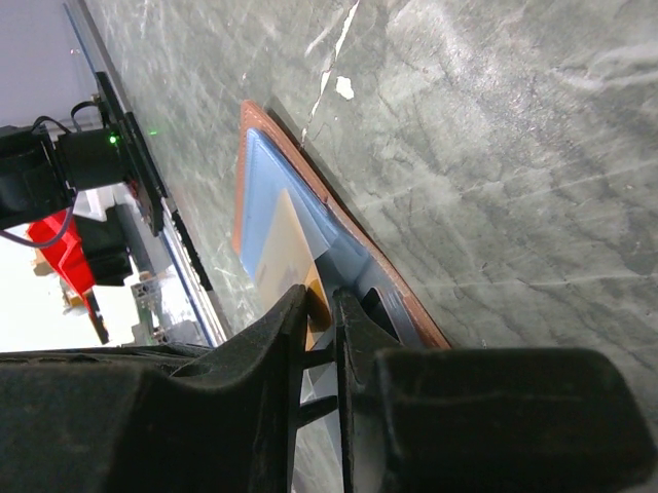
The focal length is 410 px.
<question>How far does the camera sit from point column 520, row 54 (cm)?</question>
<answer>7.7 centimetres.</answer>
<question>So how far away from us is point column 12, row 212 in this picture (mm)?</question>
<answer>396 millimetres.</answer>
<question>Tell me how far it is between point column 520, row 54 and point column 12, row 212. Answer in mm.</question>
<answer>478 millimetres.</answer>
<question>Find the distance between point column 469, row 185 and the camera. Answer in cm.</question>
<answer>9.6 centimetres.</answer>
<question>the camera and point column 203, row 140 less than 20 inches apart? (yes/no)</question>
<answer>Yes.</answer>
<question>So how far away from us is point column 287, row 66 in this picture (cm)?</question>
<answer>14.5 centimetres.</answer>
